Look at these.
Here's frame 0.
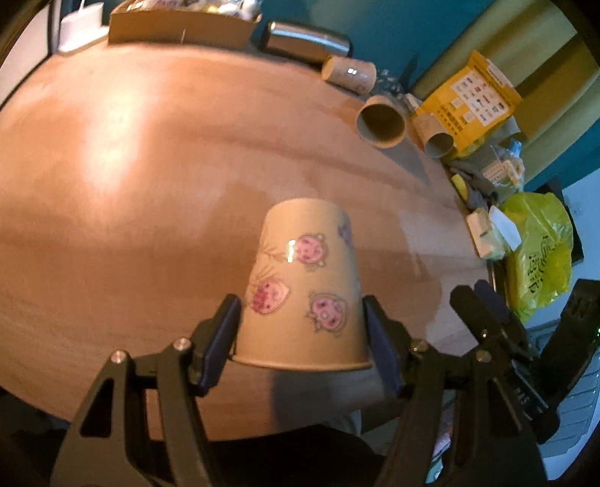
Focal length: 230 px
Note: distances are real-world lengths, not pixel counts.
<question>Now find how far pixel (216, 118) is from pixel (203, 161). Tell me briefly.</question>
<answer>Straight line: 6.4 cm.</answer>
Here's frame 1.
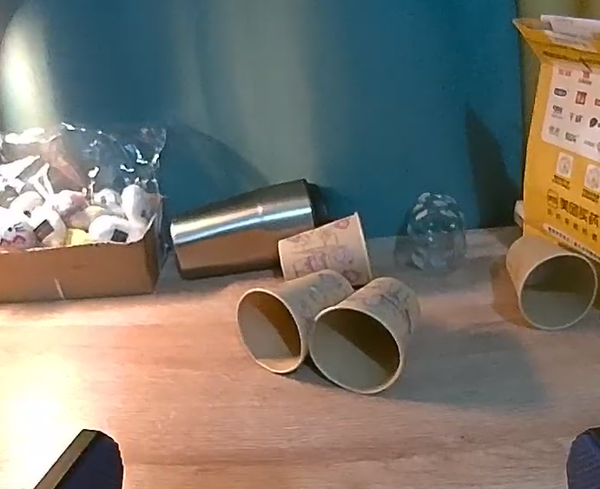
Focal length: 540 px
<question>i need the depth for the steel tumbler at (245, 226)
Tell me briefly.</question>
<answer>Estimated at 55.5 cm.</answer>
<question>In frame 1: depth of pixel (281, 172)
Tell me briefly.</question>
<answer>That's 63.3 cm.</answer>
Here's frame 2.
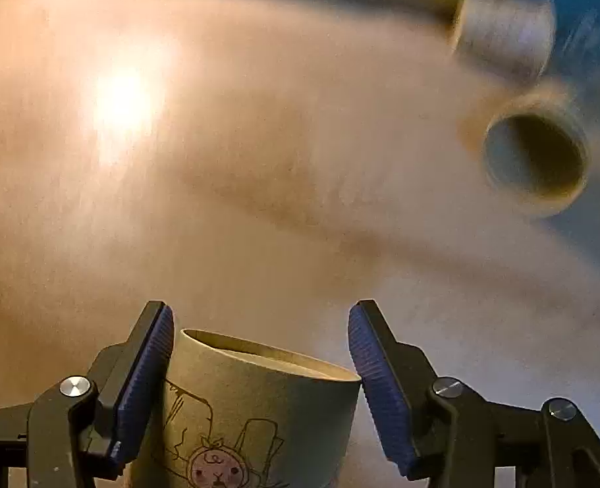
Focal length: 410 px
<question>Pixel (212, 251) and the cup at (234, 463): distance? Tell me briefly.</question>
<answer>Approximately 13.6 cm.</answer>
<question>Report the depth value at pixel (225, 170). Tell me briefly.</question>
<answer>That's 23.3 cm.</answer>
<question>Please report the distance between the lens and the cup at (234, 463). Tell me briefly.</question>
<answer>Roughly 8.6 cm from the viewpoint.</answer>
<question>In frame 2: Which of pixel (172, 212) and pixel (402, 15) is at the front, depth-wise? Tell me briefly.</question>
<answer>That would be pixel (172, 212).</answer>
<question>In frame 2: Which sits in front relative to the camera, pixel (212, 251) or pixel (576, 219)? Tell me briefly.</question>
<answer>Closer: pixel (212, 251)</answer>
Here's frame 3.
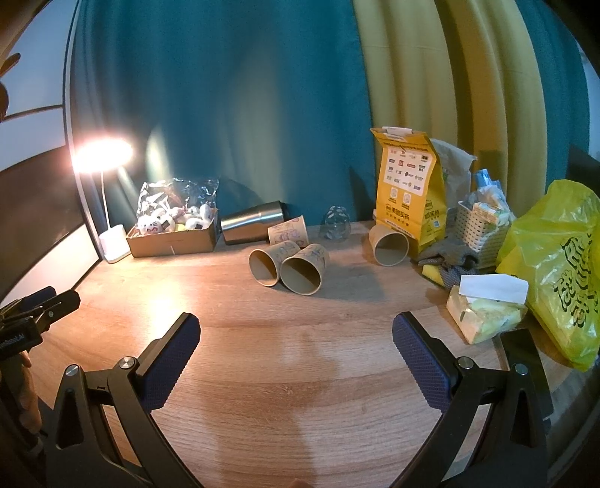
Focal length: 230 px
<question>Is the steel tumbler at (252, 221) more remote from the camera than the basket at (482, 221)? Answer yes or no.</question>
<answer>yes</answer>
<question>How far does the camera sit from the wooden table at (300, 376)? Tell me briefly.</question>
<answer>I'd estimate 25.5 cm.</answer>
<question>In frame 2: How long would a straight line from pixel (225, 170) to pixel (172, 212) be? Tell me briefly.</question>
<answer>Roughly 4.2 cm.</answer>
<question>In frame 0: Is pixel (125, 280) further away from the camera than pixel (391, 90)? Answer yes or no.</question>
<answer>no</answer>
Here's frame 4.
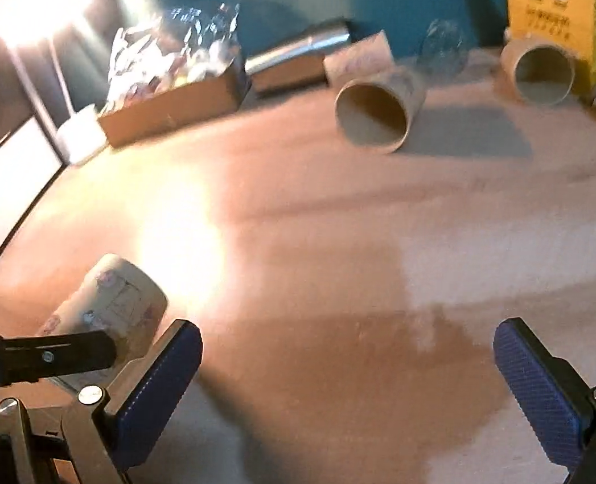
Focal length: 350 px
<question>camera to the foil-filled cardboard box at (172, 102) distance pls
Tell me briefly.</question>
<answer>Around 47.4 cm.</answer>
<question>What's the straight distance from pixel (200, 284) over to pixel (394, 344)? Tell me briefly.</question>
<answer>Somewhere around 15.4 cm.</answer>
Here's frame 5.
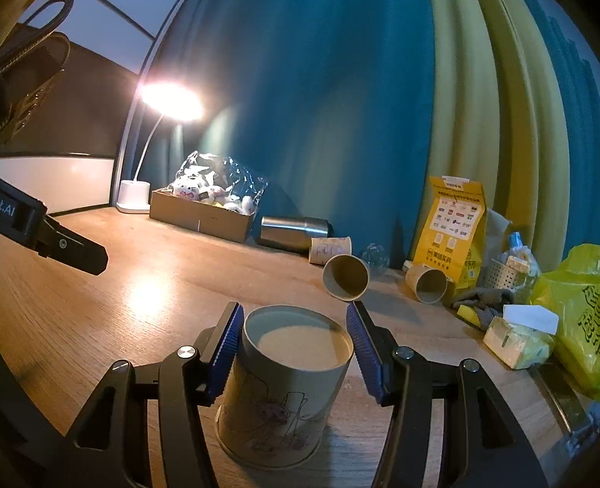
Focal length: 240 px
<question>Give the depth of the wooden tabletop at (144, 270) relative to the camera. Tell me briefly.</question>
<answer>Roughly 26.8 cm from the viewpoint.</answer>
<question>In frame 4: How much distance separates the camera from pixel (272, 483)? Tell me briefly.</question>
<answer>Roughly 15.3 cm.</answer>
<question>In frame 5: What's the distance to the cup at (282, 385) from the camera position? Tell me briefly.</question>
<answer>Maybe 8.1 cm.</answer>
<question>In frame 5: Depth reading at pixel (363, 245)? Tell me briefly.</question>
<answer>That's 62.5 cm.</answer>
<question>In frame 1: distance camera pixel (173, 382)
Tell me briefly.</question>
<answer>Its depth is about 42.5 cm.</answer>
